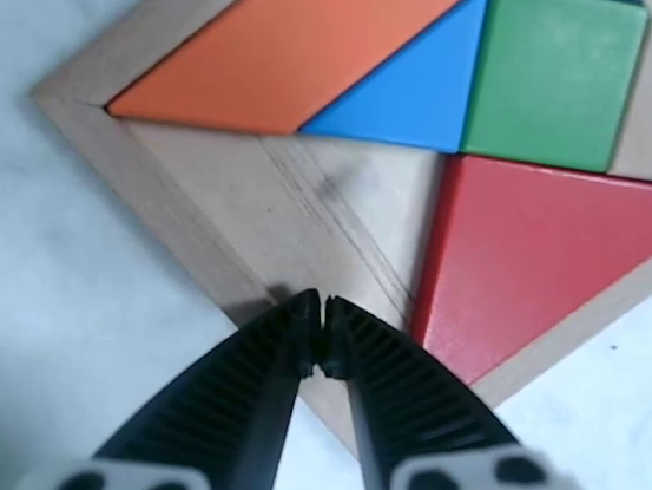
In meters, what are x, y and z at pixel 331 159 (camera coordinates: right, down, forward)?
(0.001, -0.019, 0.121)

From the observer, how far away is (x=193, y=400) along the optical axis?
92mm

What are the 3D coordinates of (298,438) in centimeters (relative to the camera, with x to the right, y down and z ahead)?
(-0.7, 5.1, 14.2)

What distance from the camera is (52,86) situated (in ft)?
0.357

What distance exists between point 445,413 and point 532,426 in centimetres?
7.5

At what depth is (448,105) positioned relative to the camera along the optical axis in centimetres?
11.7

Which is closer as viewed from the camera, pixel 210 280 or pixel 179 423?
pixel 179 423

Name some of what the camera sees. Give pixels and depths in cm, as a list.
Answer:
- square wooden tray (252, 201): 12.0 cm

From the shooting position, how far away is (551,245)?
130 mm

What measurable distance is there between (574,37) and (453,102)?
31mm

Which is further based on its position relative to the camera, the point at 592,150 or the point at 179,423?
the point at 592,150

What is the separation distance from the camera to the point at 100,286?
0.121 m

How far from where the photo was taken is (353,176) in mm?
123

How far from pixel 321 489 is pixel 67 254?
89 mm

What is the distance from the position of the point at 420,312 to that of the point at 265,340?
44 millimetres

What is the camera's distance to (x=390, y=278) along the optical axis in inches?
5.17

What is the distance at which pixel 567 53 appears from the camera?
11.8 centimetres

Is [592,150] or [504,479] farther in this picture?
[592,150]
